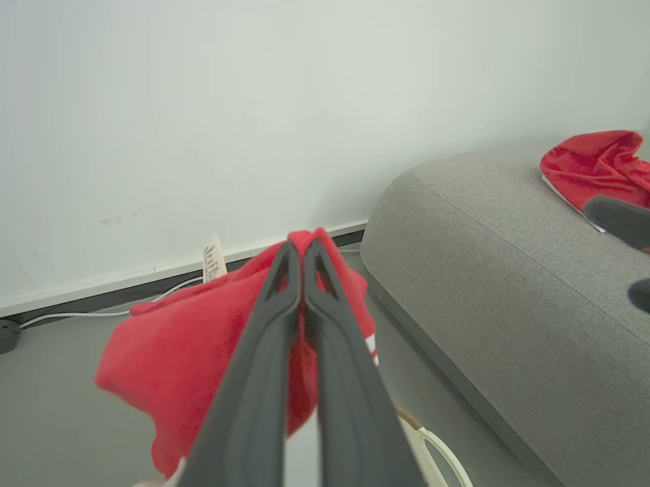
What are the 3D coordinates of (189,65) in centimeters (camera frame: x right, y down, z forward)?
(-18.5, -24.4, 43.1)

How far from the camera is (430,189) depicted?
57.5cm

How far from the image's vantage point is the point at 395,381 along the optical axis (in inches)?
25.16

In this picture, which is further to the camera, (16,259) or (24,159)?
(16,259)

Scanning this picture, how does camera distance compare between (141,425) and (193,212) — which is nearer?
(141,425)

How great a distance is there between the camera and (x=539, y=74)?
0.786m

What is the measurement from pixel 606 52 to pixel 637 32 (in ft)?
0.367

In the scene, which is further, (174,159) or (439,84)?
(439,84)

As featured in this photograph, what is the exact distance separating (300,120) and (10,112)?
16.29 inches

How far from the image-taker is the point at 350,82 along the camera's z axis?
583mm

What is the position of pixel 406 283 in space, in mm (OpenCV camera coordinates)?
(143, 70, 612)

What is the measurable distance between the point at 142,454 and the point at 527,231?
0.625m

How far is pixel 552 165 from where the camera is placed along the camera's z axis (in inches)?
21.79

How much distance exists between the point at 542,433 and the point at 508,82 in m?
0.681

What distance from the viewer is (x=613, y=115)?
3.571 ft

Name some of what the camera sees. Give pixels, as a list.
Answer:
- care tag (214, 257)

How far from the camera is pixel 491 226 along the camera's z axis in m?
0.502

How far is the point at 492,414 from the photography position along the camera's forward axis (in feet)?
1.803
